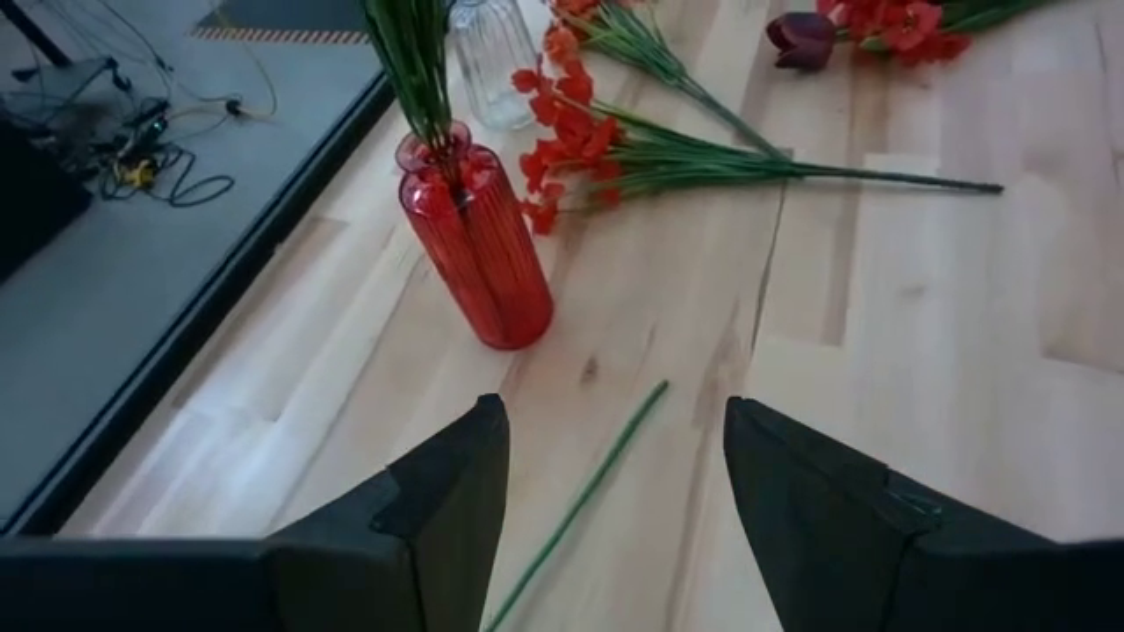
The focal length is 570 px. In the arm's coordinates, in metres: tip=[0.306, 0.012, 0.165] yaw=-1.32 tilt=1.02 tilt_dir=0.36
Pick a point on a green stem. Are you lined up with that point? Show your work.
Green stem: at (638, 418)
Going straight down, the gripper lands at: (664, 609)
Gap right in the picture ≈ -0.005 m
Gap up in the picture ≈ 0.091 m
Picture right, in the arm's axes = (cos(yaw), sin(yaw)) = (cos(-1.32), sin(-1.32)) = (0.248, -0.969)
Picture up, in the arm's axes = (-sin(yaw), cos(yaw)) = (0.969, 0.248)
Move = gap right × picture right + gap up × picture up = -0.005 × (0.248, -0.969) + 0.091 × (0.969, 0.248) = (0.087, 0.027) m
Target = tip + move = (0.306, 0.012) + (0.087, 0.027) = (0.393, 0.039) m
Distance to move = √(0.087² + 0.027²) = 0.091 m
Lined up (within 0.02 m)? 0.091 ≥ 0.02, so no
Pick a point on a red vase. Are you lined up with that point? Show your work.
Red vase: at (466, 220)
Going straight down, the gripper lands at: (664, 609)
Gap right in the picture ≈ -0.073 m
Gap up in the picture ≈ 0.152 m
Picture right, in the arm's axes = (cos(yaw), sin(yaw)) = (cos(-1.32), sin(-1.32)) = (0.248, -0.969)
Picture up, in the arm's axes = (-sin(yaw), cos(yaw)) = (0.969, 0.248)
Move = gap right × picture right + gap up × picture up = -0.073 × (0.248, -0.969) + 0.152 × (0.969, 0.248) = (0.129, 0.108) m
Target = tip + move = (0.306, 0.012) + (0.129, 0.108) = (0.435, 0.120) m
Distance to move = √(0.129² + 0.108²) = 0.168 m
Lined up (within 0.02 m)? 0.168 ≥ 0.02, so no
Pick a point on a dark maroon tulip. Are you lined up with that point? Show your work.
Dark maroon tulip: at (801, 32)
Going straight down, the gripper lands at: (664, 609)
Gap right in the picture ≈ 0.143 m
Gap up in the picture ≈ 0.371 m
Picture right, in the arm's axes = (cos(yaw), sin(yaw)) = (cos(-1.32), sin(-1.32)) = (0.248, -0.969)
Picture up, in the arm's axes = (-sin(yaw), cos(yaw)) = (0.969, 0.248)
Move = gap right × picture right + gap up × picture up = 0.143 × (0.248, -0.969) + 0.371 × (0.969, 0.248) = (0.395, -0.047) m
Target = tip + move = (0.306, 0.012) + (0.395, -0.047) = (0.701, -0.035) m
Distance to move = √(0.395² + (-0.047)²) = 0.398 m
Lined up (within 0.02 m)? 0.398 ≥ 0.02, so no
